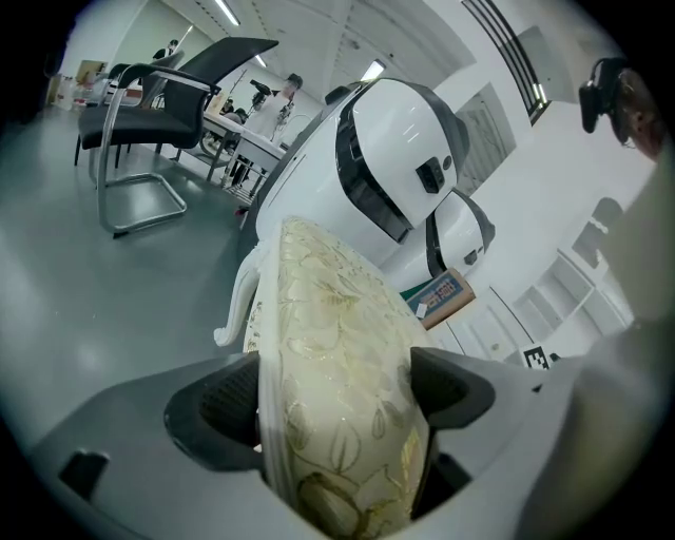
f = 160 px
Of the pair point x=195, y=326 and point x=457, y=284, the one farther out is point x=457, y=284.
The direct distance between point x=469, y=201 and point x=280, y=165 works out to 1054 mm.
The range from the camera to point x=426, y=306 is 633 mm.
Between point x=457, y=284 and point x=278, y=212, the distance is 750 mm.
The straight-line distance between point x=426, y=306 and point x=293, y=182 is 724 mm.
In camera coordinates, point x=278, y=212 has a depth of 533 mm.
